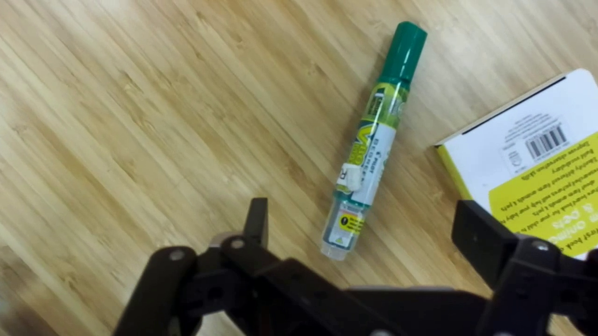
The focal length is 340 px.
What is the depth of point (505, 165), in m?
0.19
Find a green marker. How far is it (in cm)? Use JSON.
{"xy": [373, 139], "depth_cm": 17.9}
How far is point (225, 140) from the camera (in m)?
0.20
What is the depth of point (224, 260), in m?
0.11
